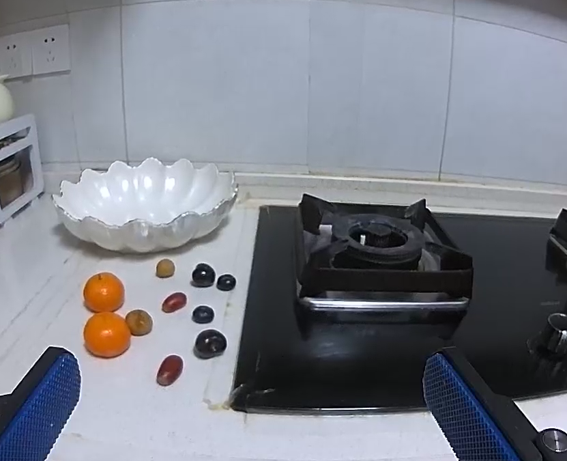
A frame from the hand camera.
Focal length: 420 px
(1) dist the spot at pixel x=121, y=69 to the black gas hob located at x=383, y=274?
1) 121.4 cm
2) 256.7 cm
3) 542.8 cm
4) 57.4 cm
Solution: 4
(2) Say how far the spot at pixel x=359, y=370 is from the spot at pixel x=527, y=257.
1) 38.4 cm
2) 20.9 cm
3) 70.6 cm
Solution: 1
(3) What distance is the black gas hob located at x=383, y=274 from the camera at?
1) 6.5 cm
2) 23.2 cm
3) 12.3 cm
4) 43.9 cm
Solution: 4
